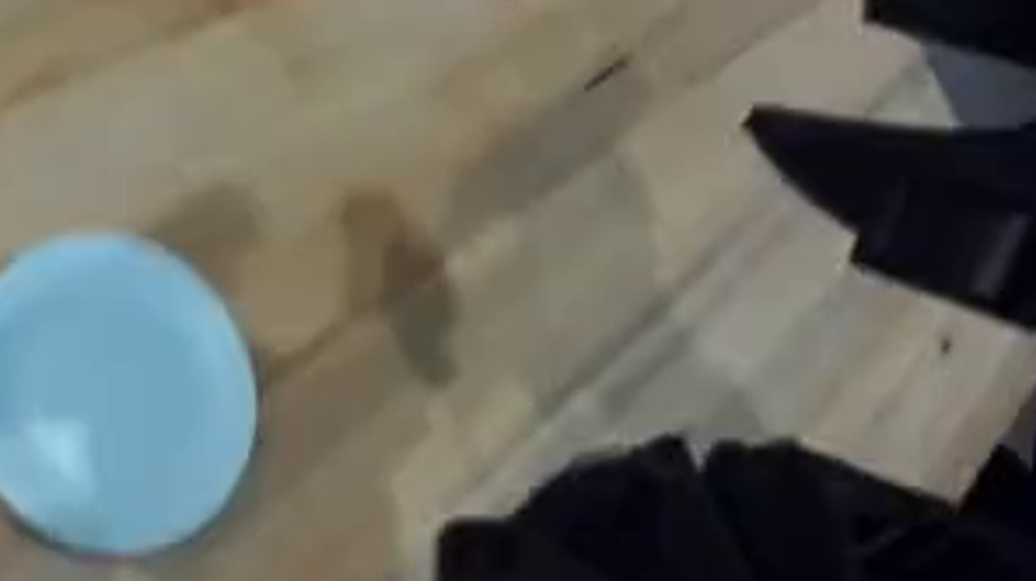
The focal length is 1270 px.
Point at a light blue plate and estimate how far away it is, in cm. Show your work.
Position in the image: (110, 397)
Opposite edges: (106, 236), (106, 551)
Size in the image = 551 - 236 = 315 px
Real size ≈ 11.5 cm
Distance from the camera = focal length * real size / size in the image = 1270 * 11.5 / 315 = 46.4 cm
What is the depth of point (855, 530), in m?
0.169
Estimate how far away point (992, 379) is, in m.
0.865
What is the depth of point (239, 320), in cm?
50.6
